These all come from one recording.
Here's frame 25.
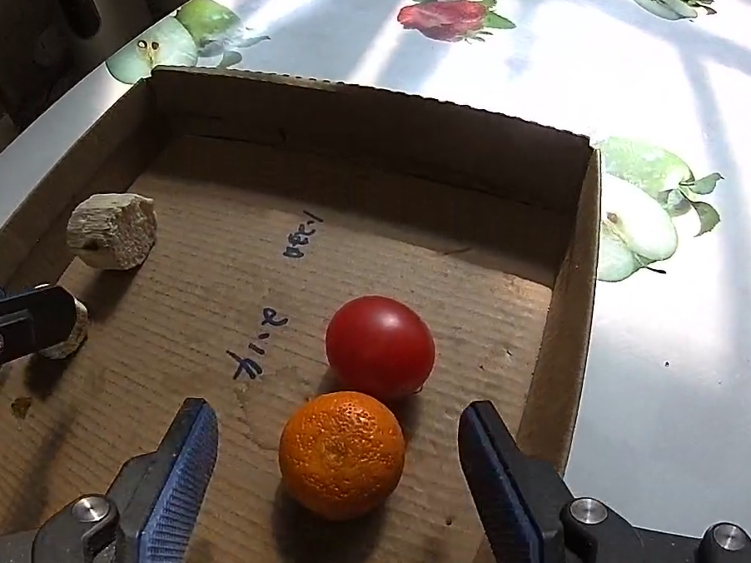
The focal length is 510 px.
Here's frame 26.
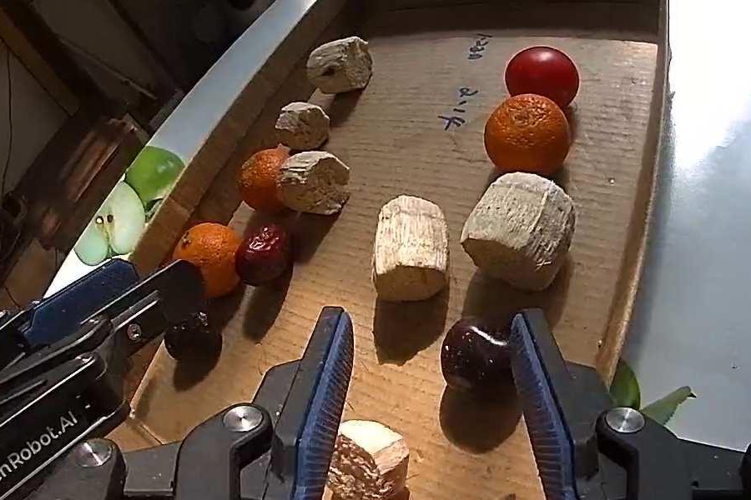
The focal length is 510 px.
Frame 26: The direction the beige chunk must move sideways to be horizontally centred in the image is left.
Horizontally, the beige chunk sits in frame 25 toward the left.
